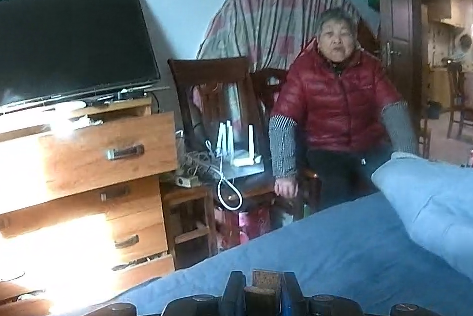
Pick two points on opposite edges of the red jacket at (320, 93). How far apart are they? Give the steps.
True span ≈ 44.9 cm
Opposite edges: (285, 82), (380, 112)
Apparent span = √((380 - 285)² + (112 - 82)²) = 100 px
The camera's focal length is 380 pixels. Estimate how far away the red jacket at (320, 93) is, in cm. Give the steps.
Depth = focal length · true span / apparent span = 380 · 44.9 / 100 = 170.6 cm
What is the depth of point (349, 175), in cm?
171.1
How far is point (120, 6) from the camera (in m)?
1.444
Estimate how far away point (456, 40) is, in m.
4.347
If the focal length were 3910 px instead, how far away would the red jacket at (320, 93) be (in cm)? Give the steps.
Depth = focal length · true span / apparent span = 3910 · 44.9 / 100 = 1755.6 cm
